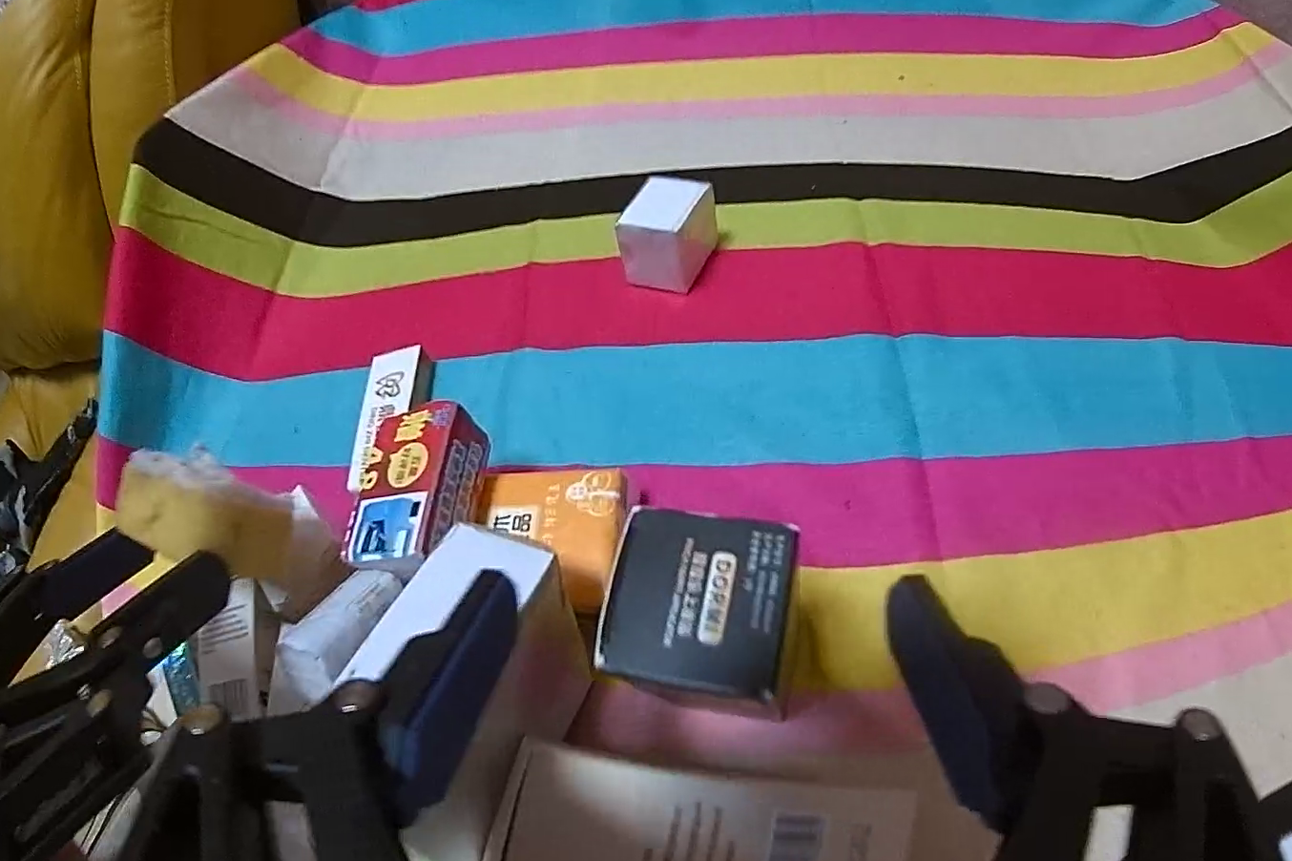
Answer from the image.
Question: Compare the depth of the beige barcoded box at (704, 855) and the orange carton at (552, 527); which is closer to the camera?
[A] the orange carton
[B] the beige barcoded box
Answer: B

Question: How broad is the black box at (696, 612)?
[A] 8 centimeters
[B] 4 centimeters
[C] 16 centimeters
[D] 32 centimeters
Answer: B

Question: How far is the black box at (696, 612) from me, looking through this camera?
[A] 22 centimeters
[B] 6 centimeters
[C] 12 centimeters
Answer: C

